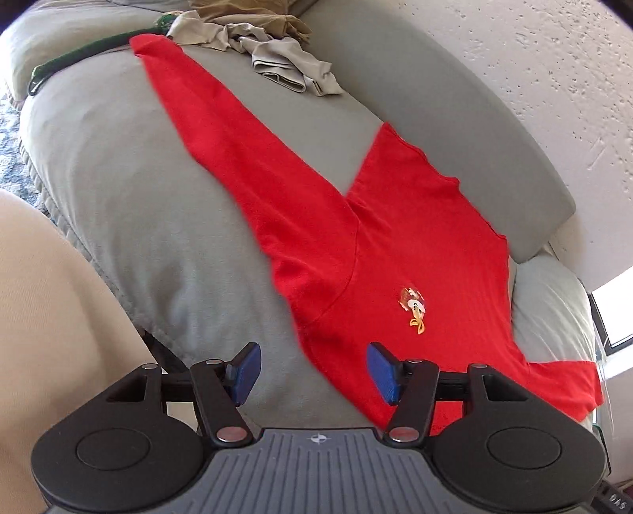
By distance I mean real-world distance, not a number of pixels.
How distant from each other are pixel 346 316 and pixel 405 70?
628 millimetres

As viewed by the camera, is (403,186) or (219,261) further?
(403,186)

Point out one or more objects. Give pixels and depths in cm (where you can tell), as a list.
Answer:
- small cartoon logo (414, 308): 27.3 cm
- green fabric strap (79, 55)
- red shirt (400, 245): 32.9 cm
- grey sofa (119, 190): 17.7 cm

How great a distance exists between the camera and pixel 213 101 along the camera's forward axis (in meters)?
0.272

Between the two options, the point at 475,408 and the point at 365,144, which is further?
the point at 365,144

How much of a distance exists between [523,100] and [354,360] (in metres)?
0.801

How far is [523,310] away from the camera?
0.478 metres

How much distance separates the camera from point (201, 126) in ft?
0.737

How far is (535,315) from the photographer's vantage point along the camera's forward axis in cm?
46.0

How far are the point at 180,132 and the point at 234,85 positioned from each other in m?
0.188

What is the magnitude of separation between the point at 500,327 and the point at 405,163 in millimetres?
323

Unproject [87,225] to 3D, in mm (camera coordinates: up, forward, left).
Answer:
(40, 170, 178)

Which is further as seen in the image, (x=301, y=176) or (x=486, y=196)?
(x=486, y=196)

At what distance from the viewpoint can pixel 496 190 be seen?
1.874 ft

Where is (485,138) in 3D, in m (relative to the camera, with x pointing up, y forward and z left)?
(0.317, 0.540, -0.377)

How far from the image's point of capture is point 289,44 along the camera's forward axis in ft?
1.348

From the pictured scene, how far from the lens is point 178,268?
18.7cm

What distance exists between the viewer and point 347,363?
196 mm
